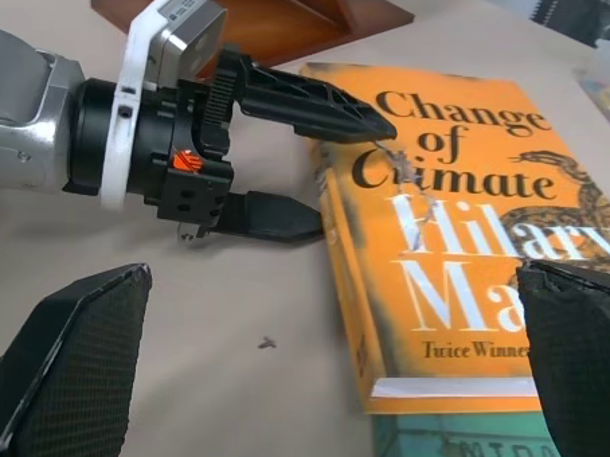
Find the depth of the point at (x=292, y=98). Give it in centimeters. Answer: 22.6 cm
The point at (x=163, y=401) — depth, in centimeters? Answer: 22.2 cm
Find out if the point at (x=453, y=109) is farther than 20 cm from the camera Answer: Yes
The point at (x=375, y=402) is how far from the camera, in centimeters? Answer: 20.3 cm
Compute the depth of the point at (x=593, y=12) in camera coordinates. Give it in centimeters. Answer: 85.3 cm
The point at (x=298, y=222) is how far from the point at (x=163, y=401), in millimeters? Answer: 125 mm
